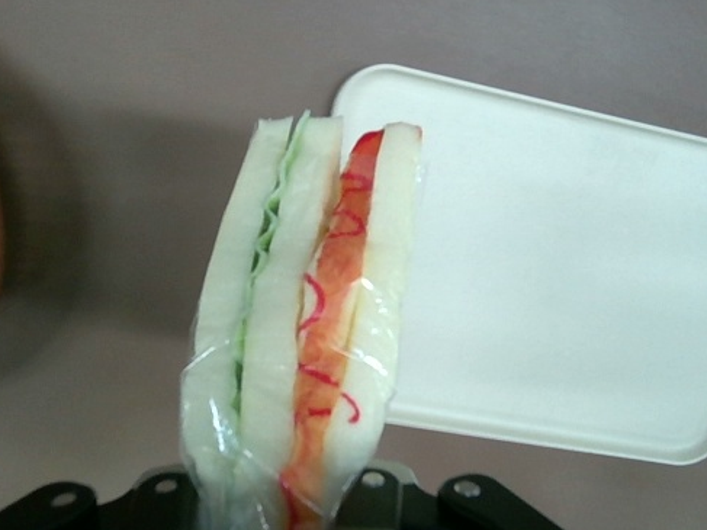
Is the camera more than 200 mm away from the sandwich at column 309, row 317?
nope
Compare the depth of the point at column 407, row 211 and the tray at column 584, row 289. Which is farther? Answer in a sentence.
Out of the point at column 407, row 211 and the tray at column 584, row 289, the one further from the camera is the tray at column 584, row 289.
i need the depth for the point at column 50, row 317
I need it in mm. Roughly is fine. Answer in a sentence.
The point at column 50, row 317 lies at roughly 420 mm from the camera.
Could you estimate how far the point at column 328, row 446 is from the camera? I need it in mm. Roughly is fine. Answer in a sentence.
In this image, the depth of the point at column 328, row 446 is roughly 117 mm.
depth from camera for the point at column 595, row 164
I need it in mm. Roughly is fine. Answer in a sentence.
Relative to the camera, the point at column 595, row 164 sits at a depth of 396 mm.
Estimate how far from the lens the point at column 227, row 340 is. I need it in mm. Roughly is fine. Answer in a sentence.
In camera coordinates, the point at column 227, row 340 has a depth of 134 mm.
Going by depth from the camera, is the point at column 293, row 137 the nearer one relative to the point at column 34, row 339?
yep
